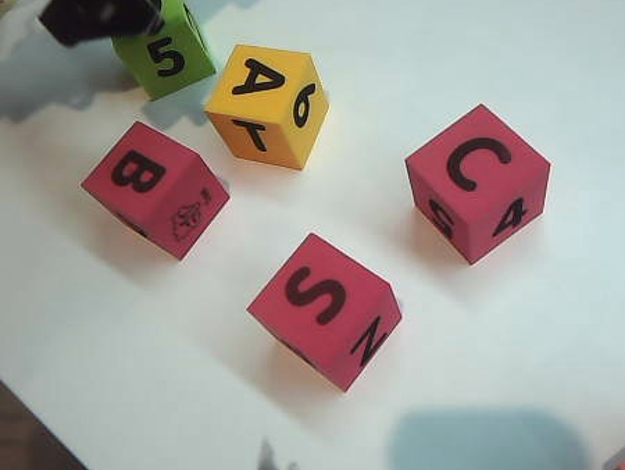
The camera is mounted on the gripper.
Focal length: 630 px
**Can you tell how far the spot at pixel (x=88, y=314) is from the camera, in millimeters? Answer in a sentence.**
Along the camera's viewing axis, the spot at pixel (x=88, y=314) is 389 millimeters out.

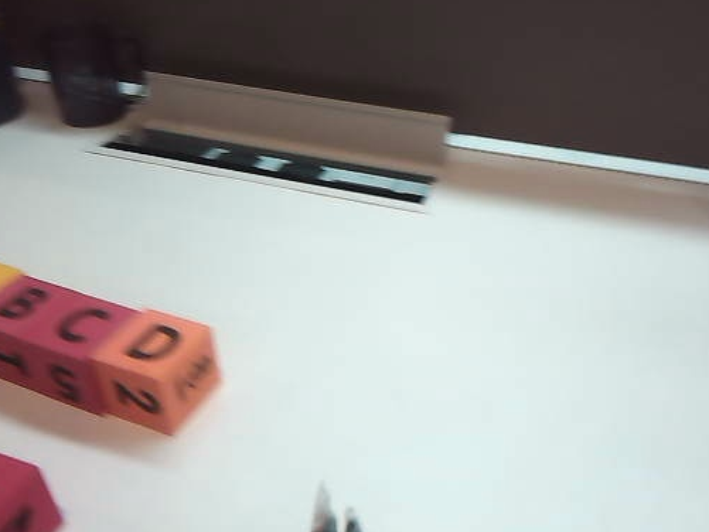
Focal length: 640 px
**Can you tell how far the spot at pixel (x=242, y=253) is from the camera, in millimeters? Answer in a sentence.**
Along the camera's viewing axis, the spot at pixel (x=242, y=253) is 570 millimeters out.

